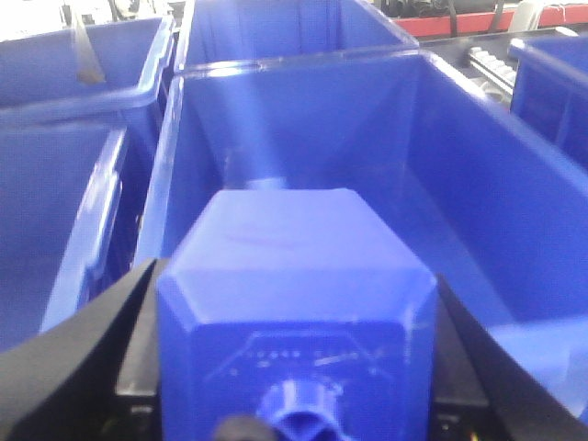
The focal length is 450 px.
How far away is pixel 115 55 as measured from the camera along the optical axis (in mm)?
782

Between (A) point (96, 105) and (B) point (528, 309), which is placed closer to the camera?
(B) point (528, 309)

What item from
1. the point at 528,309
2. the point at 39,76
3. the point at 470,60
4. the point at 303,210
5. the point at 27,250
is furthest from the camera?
the point at 470,60

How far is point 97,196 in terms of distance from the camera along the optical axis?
38.7 centimetres

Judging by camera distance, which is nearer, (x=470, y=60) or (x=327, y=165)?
(x=327, y=165)

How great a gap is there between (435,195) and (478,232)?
11.1cm

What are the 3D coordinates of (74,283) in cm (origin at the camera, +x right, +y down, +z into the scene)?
(-13.8, 5.5, 30.2)

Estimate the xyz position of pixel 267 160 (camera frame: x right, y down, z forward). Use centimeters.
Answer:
(-2.3, -5.9, 66.7)

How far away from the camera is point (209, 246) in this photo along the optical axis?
0.085 metres

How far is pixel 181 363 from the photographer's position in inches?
2.68

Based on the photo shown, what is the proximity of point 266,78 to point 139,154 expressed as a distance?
19.9 cm

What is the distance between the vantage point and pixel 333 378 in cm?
6.8

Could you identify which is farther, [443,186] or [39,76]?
[39,76]

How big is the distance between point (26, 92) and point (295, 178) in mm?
495

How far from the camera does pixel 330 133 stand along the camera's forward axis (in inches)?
25.85

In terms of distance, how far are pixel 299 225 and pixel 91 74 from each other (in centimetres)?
77.1

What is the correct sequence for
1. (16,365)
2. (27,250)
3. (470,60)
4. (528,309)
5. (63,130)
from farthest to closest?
(470,60)
(27,250)
(63,130)
(528,309)
(16,365)

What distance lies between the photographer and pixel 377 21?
0.766 metres

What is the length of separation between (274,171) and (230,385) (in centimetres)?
61.4

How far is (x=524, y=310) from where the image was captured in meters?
0.434

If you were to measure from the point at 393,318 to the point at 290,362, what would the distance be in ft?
0.054

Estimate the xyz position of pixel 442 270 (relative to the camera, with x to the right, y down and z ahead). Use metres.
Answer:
(0.177, 0.079, 0.508)

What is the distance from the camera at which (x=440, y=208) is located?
592 mm
